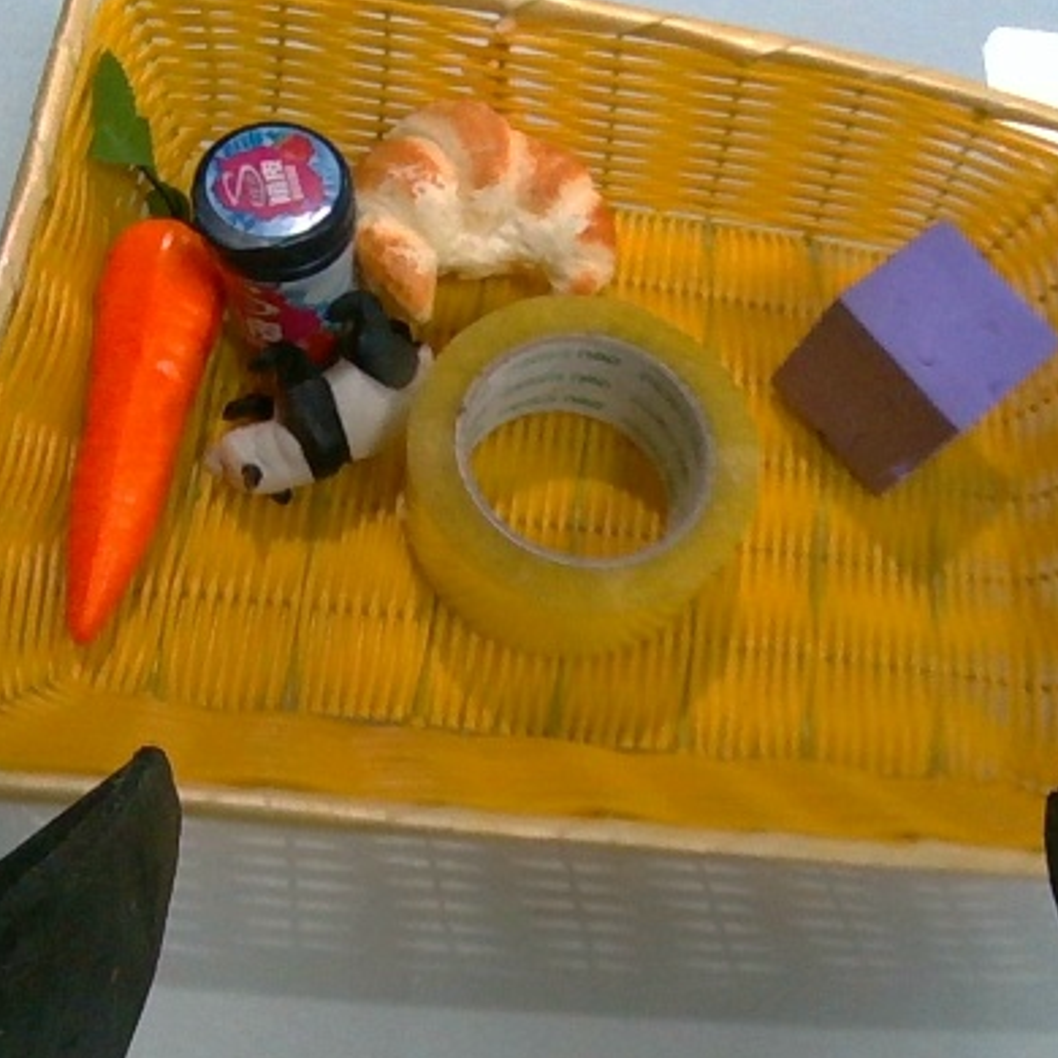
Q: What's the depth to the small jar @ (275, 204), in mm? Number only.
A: 307
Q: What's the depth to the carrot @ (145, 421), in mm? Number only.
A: 336
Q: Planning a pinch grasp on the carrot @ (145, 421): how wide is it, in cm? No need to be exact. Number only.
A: 3
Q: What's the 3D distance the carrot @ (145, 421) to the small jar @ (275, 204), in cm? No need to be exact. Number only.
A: 8
